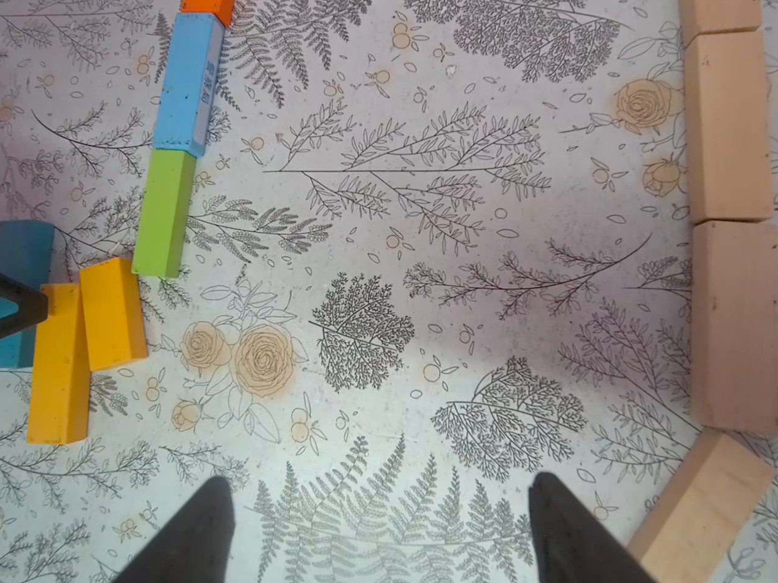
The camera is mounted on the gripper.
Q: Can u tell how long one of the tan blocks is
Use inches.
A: From one end to the other, the tan blocks are roughly 3.5 inches.
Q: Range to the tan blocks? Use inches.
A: In this image, the depth of the tan blocks is roughly 8.0 inches.
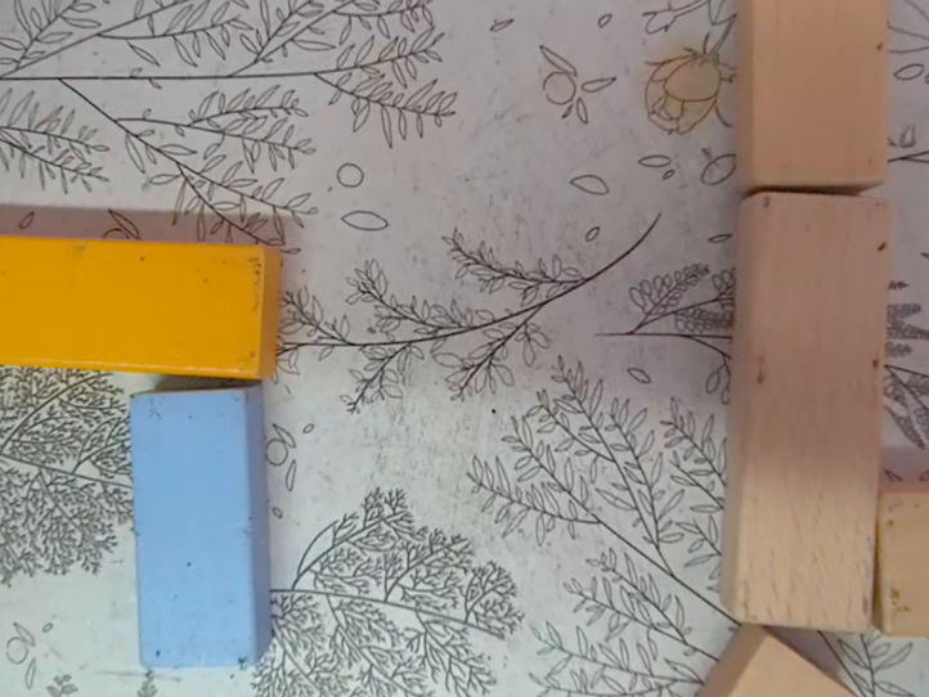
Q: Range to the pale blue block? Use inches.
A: In this image, the depth of the pale blue block is roughly 8.1 inches.
